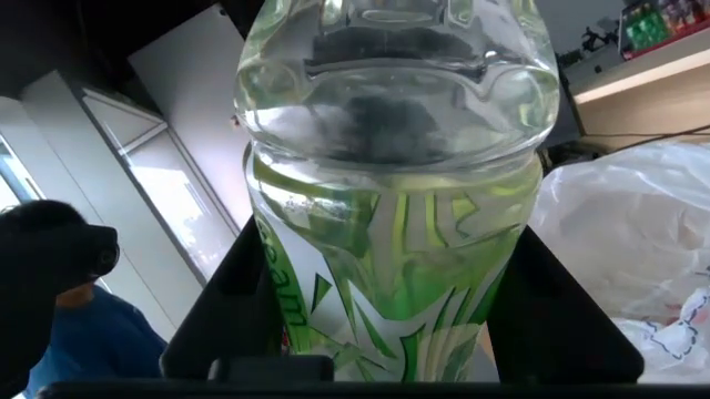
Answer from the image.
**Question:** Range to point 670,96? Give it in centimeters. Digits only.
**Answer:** 67.3

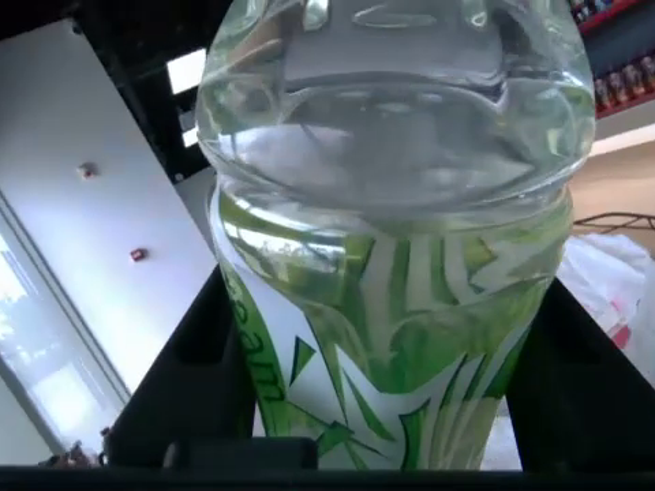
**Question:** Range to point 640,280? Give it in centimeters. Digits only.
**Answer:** 37.8

